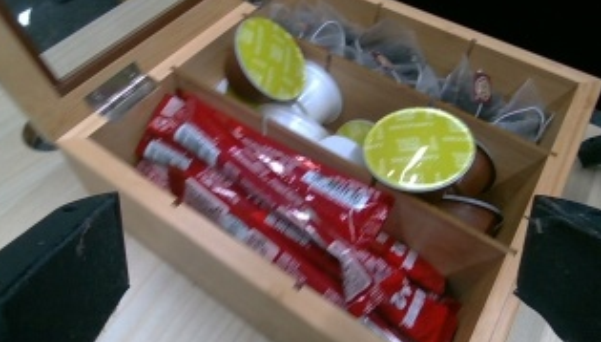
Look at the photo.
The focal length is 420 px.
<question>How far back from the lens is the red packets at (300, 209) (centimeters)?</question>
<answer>19.2 cm</answer>
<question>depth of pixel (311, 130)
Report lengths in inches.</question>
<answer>10.1 in</answer>
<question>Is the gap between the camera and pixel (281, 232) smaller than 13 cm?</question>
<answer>No</answer>
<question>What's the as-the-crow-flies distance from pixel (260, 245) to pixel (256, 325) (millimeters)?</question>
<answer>66 mm</answer>
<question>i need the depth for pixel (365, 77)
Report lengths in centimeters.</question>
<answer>26.6 cm</answer>
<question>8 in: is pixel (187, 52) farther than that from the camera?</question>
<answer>Yes</answer>
